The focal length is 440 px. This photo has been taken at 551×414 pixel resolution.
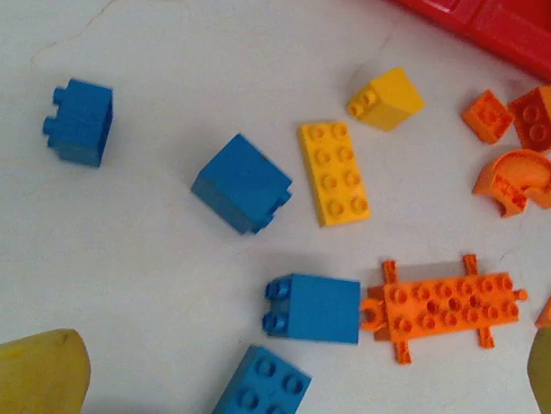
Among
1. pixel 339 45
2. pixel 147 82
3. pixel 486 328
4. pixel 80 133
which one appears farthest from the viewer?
pixel 339 45

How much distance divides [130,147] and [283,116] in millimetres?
93

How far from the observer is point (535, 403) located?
283 millimetres

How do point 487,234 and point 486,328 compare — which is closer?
point 486,328

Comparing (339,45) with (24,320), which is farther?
(339,45)

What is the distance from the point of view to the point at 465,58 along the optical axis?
34.3 centimetres

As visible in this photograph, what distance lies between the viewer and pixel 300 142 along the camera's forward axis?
275 millimetres

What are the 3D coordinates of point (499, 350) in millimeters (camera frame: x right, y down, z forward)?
(147, 94, 285)

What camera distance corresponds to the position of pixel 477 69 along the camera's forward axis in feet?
1.13

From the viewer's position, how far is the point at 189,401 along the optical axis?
220 millimetres

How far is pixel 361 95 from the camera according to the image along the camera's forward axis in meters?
0.27

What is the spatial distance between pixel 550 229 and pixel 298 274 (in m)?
0.23

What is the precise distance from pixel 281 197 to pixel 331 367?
0.10 meters

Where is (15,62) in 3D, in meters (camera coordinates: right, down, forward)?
(-0.135, -0.075, 0.233)

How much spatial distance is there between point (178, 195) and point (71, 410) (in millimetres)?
157

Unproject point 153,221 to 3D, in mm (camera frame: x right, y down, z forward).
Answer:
(-63, 7, 236)

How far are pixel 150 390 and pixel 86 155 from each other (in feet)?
0.38

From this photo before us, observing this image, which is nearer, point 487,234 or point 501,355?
point 501,355

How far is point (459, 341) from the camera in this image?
276mm

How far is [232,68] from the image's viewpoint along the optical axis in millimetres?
273

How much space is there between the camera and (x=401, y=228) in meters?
0.28

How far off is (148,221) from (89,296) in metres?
0.04

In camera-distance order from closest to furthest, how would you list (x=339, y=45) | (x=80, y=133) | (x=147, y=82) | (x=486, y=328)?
(x=80, y=133) → (x=147, y=82) → (x=486, y=328) → (x=339, y=45)
